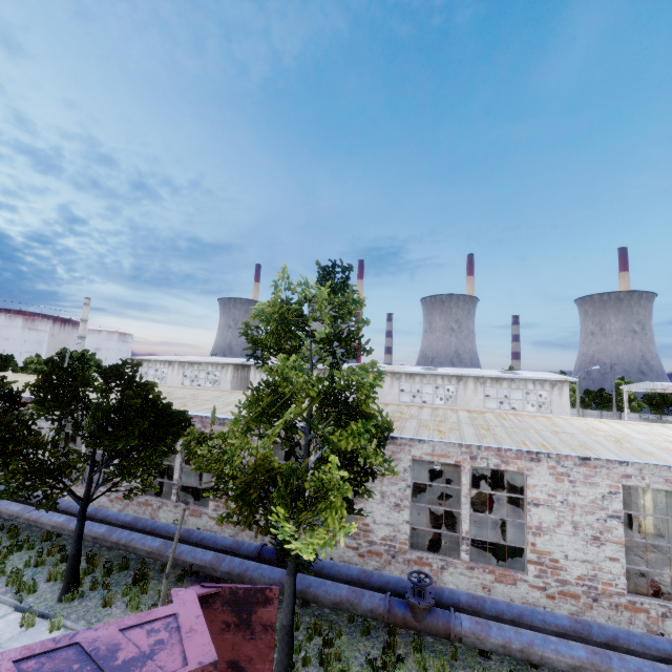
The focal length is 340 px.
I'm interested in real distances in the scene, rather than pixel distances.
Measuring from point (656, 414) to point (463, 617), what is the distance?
80.7 metres

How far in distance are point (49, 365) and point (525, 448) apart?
15.0 metres

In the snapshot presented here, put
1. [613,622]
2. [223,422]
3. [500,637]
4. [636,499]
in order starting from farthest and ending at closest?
[636,499] → [223,422] → [613,622] → [500,637]

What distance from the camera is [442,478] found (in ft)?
75.3

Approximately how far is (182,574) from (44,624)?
3450 millimetres

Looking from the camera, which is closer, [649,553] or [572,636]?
[572,636]

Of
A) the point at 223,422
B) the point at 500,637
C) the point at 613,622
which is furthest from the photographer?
the point at 223,422

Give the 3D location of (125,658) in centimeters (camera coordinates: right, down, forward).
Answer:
(-278, 426, 443)

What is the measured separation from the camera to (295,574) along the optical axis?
8227mm

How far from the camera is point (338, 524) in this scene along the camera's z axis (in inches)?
282

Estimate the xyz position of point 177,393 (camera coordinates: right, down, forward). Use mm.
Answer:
(-9494, 3438, 20188)

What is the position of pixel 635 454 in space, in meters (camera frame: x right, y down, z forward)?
(9.59, 3.78, 10.75)

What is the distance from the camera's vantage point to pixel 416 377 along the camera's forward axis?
112ft

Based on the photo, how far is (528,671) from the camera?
8.40 metres

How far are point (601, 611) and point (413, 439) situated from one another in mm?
7096

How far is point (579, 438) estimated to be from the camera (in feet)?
40.7

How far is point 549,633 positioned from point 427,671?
320cm

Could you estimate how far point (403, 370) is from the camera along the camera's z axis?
34719 millimetres

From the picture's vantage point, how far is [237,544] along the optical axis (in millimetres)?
11305

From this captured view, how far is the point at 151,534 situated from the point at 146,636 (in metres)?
8.79

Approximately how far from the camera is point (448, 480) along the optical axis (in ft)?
69.1

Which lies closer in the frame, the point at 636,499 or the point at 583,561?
the point at 583,561

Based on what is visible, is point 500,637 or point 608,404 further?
point 608,404
